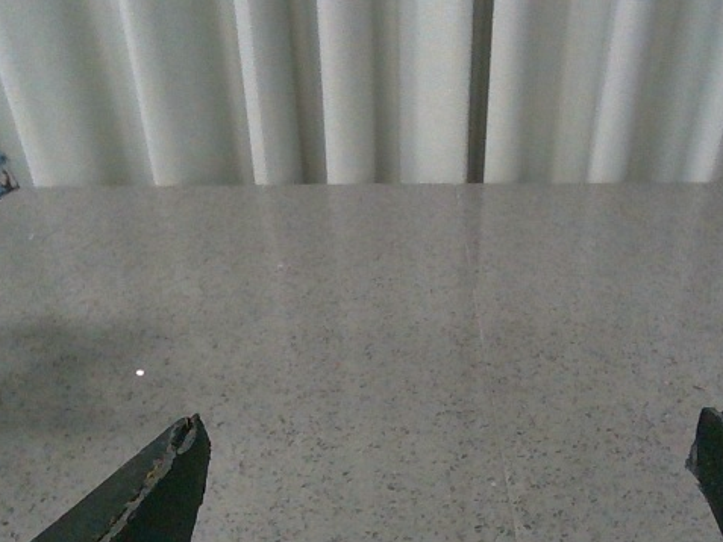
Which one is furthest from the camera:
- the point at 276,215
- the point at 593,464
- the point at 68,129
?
the point at 68,129

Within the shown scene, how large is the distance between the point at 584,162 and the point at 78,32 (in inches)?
22.45

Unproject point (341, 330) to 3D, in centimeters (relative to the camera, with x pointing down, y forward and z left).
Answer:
(4.2, 41.6, 1.3)

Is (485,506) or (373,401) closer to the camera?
(485,506)

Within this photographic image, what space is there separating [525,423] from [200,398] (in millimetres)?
188

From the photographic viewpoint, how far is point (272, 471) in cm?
30.5

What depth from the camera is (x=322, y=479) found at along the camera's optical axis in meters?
0.299

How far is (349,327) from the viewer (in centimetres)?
41.9

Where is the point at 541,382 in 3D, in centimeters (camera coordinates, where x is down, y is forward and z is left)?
(6.8, 36.0, -11.0)

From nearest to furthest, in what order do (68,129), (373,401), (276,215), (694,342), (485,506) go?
(485,506) < (373,401) < (694,342) < (276,215) < (68,129)

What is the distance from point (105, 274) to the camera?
0.498 metres

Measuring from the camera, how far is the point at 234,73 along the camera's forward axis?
0.676 metres

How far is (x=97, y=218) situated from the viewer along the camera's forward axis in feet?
1.965

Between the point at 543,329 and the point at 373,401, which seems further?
the point at 543,329

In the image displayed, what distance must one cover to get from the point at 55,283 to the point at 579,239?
0.442 meters

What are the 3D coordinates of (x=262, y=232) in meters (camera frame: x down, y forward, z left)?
(-0.035, 0.562, 0.090)

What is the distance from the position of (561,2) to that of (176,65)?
0.405 metres

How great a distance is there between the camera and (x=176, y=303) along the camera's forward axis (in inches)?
17.84

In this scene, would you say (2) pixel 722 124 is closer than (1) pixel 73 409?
No

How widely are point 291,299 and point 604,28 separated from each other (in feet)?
1.433

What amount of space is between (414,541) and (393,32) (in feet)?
1.741

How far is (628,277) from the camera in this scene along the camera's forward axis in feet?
1.542

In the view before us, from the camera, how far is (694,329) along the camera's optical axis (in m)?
0.406
